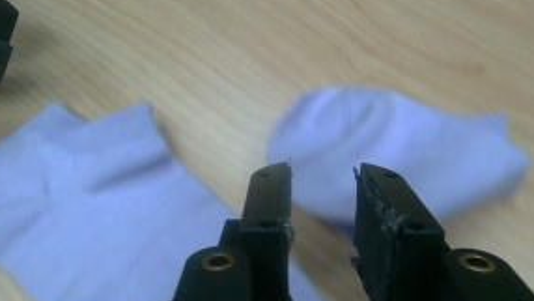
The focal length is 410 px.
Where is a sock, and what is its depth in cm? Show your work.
Pixel: (351, 126)
Edge pixels: (267, 159), (527, 159)
Size in the image = 527 − 267 = 260 px
Actual size ≈ 11.7 cm
Distance from the camera = focal length × actual size ÷ size in the image = 410 × 11.7 ÷ 260 = 18.4 cm
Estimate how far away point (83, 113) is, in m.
0.20
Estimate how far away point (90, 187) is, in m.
0.18
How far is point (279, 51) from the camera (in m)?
0.23
